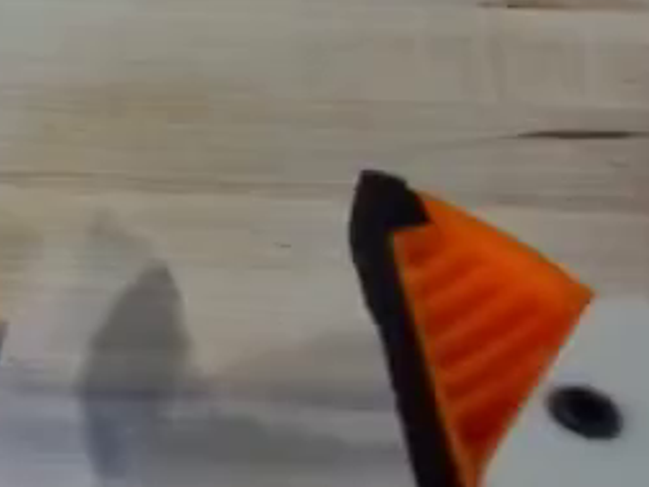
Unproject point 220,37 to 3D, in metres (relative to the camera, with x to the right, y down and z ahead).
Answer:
(-0.047, -0.094, 0.424)

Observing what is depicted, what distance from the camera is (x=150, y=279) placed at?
15.91 inches

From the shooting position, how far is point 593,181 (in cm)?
43.6

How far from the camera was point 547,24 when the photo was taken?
17.47 inches

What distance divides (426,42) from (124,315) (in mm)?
182

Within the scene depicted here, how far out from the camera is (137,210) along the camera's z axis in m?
0.408

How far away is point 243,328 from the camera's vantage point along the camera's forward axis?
407 mm

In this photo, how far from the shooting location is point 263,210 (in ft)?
1.361

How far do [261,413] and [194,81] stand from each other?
14.8cm

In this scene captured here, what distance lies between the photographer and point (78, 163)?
1.335 ft

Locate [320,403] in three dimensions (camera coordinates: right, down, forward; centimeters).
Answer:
(-0.3, 6.6, 40.6)

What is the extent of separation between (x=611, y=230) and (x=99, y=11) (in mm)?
244

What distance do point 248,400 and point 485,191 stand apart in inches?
5.36

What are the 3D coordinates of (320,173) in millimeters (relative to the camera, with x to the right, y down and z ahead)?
(-2, -31, 421)

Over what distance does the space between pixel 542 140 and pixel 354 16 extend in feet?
0.322

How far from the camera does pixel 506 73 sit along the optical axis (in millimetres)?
438

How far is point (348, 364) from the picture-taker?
41.0 cm

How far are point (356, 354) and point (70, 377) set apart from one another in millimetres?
121
